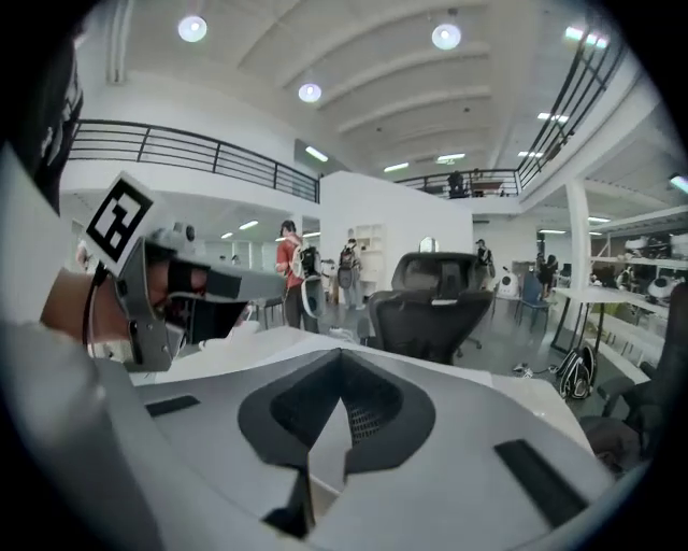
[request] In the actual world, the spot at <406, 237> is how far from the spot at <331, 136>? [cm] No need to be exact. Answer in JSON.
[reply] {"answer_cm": 490}
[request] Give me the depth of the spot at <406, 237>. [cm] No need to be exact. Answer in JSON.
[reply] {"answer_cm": 340}
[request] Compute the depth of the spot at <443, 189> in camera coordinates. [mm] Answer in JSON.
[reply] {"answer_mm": 4264}
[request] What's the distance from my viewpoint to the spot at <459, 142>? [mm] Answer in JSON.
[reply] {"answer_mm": 4647}
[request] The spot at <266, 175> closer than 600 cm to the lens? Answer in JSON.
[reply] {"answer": true}
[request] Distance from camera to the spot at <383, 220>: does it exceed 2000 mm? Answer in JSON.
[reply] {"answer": true}
